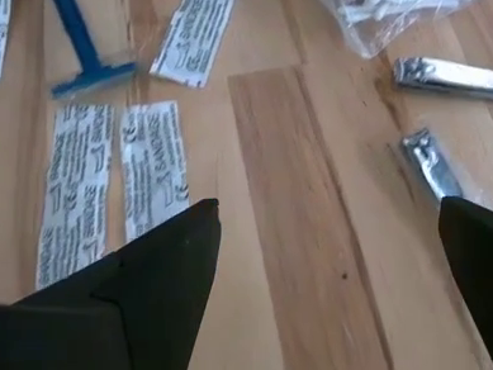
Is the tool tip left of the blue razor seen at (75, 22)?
No.
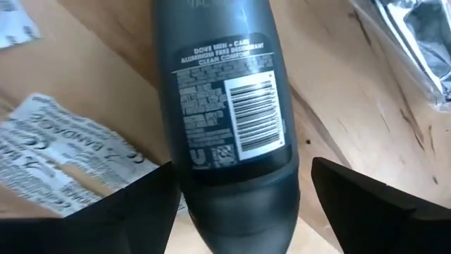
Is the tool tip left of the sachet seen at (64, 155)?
No.
